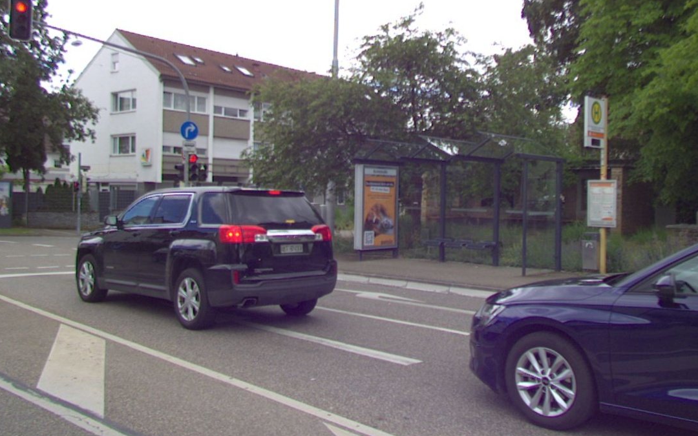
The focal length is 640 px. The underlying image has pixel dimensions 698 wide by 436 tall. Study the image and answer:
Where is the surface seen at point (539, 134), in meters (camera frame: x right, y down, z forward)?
(5.10, -2.18, 17.08)

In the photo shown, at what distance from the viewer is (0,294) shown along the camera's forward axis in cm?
1098

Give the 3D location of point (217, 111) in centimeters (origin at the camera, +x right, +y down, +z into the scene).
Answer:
(-925, -733, 4526)

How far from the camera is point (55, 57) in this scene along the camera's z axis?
3395cm

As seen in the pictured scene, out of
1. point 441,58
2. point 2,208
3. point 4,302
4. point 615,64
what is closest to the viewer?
point 4,302

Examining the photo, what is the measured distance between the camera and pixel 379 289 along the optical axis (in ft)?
41.4

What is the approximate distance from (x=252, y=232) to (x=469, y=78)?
11642mm

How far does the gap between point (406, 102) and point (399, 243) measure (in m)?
4.48

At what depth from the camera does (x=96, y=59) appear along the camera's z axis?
45872mm

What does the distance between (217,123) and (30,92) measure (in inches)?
541

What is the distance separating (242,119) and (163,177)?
28.4 ft

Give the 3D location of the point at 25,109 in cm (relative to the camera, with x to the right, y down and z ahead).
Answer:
(-1687, -551, 3347)

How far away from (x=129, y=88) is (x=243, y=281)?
39.7m

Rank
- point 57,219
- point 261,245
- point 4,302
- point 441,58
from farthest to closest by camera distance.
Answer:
point 57,219
point 441,58
point 4,302
point 261,245

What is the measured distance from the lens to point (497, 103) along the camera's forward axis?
679 inches

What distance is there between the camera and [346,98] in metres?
15.4

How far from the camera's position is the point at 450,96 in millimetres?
16416

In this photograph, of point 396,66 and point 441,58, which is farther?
point 441,58

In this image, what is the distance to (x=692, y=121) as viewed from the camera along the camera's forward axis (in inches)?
789

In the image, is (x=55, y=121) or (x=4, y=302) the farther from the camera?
(x=55, y=121)

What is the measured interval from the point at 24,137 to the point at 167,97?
11.3 metres

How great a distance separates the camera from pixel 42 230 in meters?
37.5

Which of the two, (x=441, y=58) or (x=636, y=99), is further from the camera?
(x=636, y=99)
